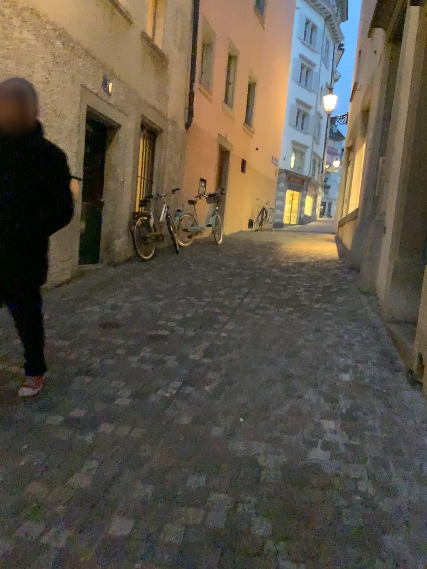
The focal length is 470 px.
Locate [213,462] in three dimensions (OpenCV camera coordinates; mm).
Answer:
(4, 822, 2113)

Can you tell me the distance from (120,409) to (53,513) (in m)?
0.84

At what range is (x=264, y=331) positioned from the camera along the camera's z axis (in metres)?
4.02

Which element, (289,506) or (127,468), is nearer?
(289,506)

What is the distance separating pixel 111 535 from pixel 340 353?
7.56 ft

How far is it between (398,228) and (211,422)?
2.69 metres

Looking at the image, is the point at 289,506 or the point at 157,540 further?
the point at 289,506

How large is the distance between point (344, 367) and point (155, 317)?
1.75m

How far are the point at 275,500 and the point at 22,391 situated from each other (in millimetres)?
1518

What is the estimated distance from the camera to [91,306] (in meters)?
4.47

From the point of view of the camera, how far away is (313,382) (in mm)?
2984

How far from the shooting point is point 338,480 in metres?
1.99

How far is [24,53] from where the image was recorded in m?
4.23

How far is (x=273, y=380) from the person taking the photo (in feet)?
9.88

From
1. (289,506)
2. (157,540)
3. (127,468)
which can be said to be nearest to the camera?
(157,540)

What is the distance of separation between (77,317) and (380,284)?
2.84 metres

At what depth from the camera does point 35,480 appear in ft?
6.36

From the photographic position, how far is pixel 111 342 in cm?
357

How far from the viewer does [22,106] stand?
7.64 feet

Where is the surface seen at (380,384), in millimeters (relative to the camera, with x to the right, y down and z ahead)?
(1051, 667, 2969)

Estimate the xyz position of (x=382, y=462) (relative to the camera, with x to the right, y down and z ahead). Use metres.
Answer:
(0.76, 0.83, 2.13)

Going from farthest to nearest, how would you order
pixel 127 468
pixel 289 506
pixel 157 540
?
pixel 127 468
pixel 289 506
pixel 157 540
